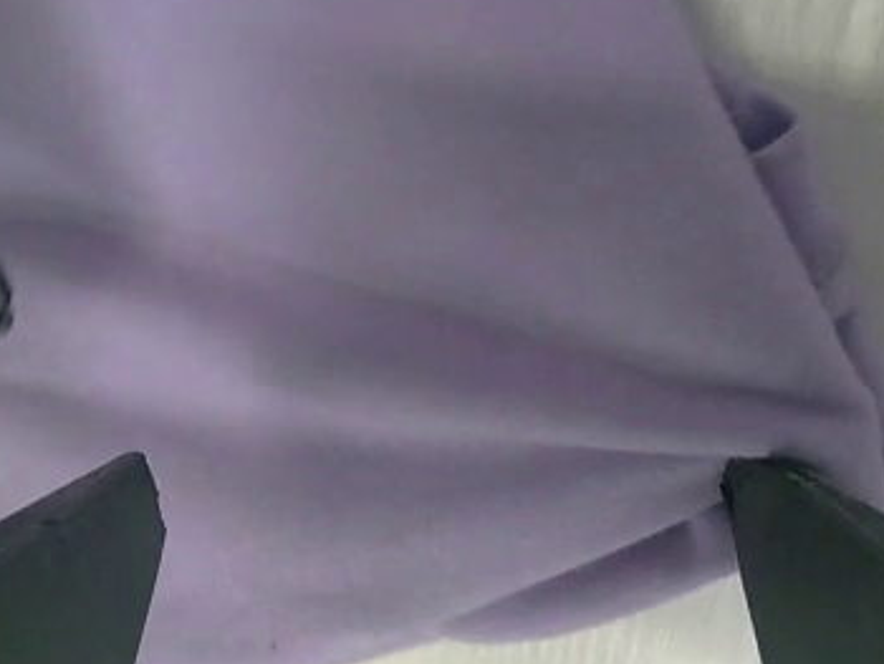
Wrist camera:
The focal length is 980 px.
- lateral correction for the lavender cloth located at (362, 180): left
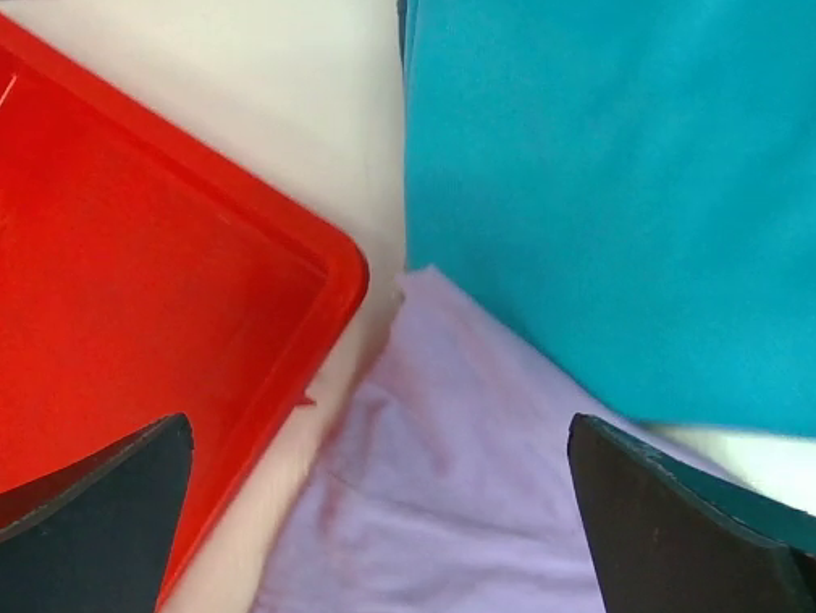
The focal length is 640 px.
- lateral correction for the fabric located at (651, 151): right
